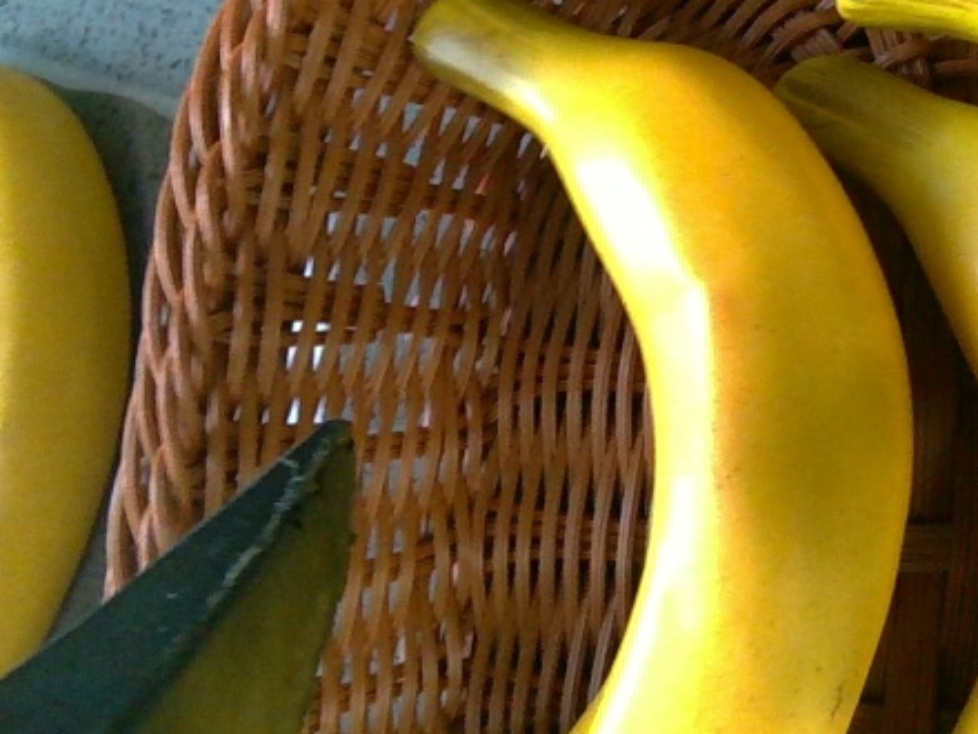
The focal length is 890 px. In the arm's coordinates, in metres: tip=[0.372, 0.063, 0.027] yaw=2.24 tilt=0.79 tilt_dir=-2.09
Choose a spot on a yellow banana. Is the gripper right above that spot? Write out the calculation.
Yellow banana: at (739, 256)
Spot straight below the gripper: (705, 446)
Offset right in the picture ≈ 0.005 m
Offset up in the picture ≈ 0.024 m
Picture right, in the arm's axes = (cos(yaw), sin(yaw)) = (cos(2.24), sin(2.24)) = (-0.620, 0.784)
Picture up, in the arm's axes = (-sin(yaw), cos(yaw)) = (-0.784, -0.620)
Move = offset right × picture right + offset up × picture up = 0.005 × (-0.620, 0.784) + 0.024 × (-0.784, -0.620) = (-0.022, -0.011) m
Goal = tip + move = (0.372, 0.063) + (-0.022, -0.011) = (0.350, 0.052) m
Distance to move = √((-0.022)² + (-0.011)²) = 0.025 m
Lined up (within 0.02 m)? 0.025 ≥ 0.02, so no
